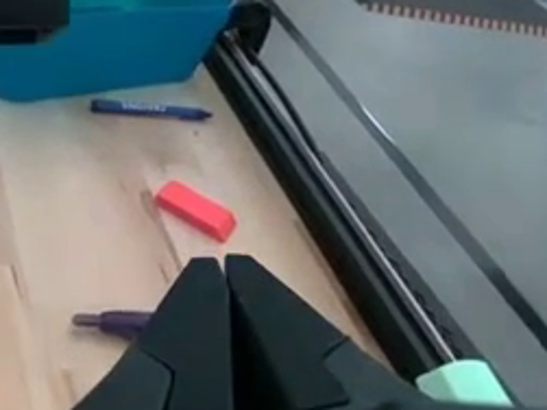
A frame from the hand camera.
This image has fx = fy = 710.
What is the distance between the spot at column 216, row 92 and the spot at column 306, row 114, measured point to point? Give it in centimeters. 185.9cm
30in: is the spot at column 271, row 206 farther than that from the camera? no
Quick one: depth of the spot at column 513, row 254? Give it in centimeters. 221.4cm
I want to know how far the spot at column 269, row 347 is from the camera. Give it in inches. 3.0in
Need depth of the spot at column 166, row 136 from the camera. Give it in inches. 18.3in
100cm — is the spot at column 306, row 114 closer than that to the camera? no
